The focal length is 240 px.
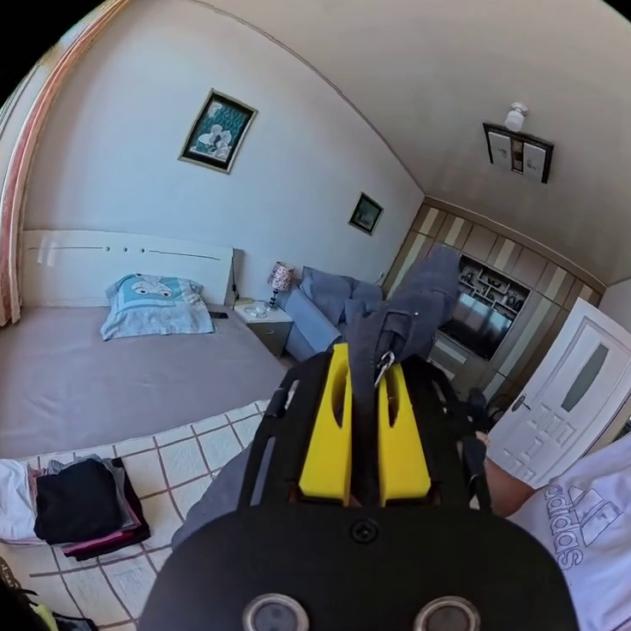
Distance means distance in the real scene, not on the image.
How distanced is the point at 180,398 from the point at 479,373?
355.5 centimetres

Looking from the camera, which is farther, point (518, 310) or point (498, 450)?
point (518, 310)

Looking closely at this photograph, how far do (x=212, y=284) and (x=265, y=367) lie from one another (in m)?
0.940

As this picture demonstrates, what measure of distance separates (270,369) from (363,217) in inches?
90.40

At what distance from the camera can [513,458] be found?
4.226ft

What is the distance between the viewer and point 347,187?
2463 mm

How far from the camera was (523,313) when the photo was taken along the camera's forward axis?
2521 millimetres

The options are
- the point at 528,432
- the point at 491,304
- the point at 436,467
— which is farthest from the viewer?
the point at 491,304

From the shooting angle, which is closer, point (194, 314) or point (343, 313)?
point (194, 314)

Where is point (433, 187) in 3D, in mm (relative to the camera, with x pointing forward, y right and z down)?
(3108, 1690, -1996)

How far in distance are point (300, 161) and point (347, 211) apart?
867 millimetres

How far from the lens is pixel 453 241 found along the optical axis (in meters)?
3.256

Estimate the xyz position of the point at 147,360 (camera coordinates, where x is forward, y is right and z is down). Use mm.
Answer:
(1082, -878, 196)

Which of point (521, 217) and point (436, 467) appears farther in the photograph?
point (521, 217)

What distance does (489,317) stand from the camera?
294.5 centimetres

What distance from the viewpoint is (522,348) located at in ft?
8.129

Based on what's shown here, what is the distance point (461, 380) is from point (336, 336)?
2.359m

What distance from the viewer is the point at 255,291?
233.0cm

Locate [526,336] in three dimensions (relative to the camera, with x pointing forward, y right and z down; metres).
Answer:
(2.454, 2.868, 0.190)

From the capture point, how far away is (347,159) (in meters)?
2.271

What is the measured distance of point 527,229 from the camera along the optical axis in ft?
7.504

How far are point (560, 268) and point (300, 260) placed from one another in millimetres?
3453

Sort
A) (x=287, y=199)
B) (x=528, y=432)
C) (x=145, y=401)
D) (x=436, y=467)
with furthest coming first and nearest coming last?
(x=287, y=199), (x=528, y=432), (x=145, y=401), (x=436, y=467)
